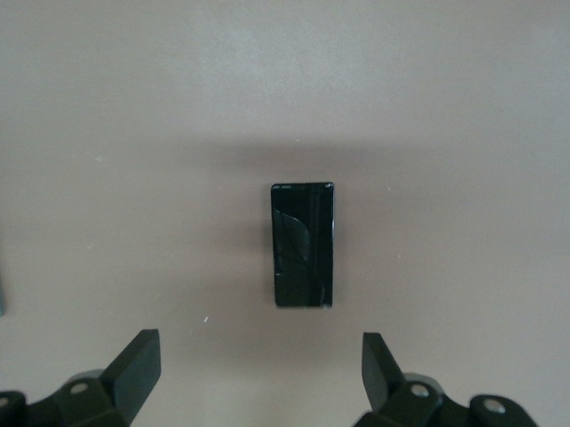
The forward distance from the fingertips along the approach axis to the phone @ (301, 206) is 22.8 cm.
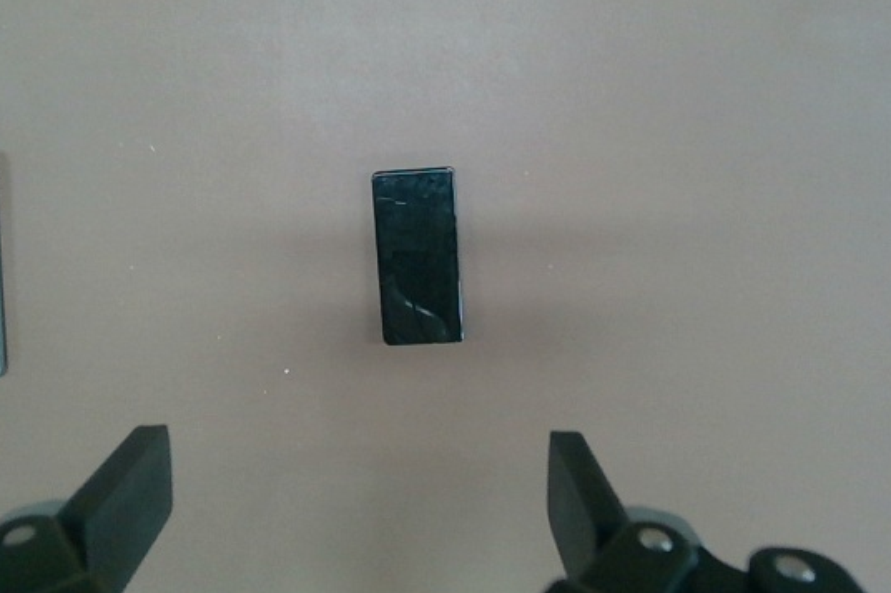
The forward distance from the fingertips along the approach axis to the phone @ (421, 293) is 40.2 cm.
